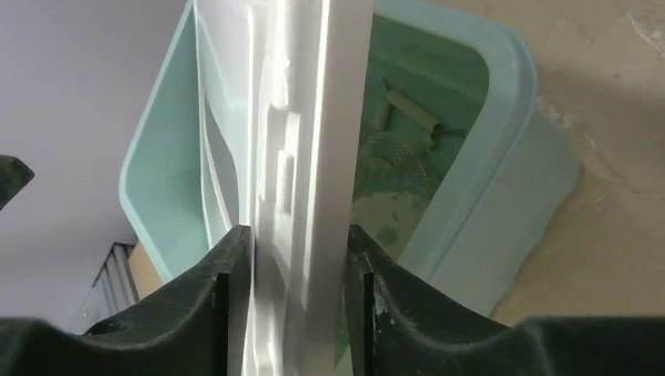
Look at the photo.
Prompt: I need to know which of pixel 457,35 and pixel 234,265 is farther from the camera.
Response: pixel 457,35

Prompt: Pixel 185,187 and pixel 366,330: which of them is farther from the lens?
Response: pixel 185,187

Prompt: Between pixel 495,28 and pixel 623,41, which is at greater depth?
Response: pixel 623,41

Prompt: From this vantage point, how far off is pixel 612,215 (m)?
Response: 0.27 metres

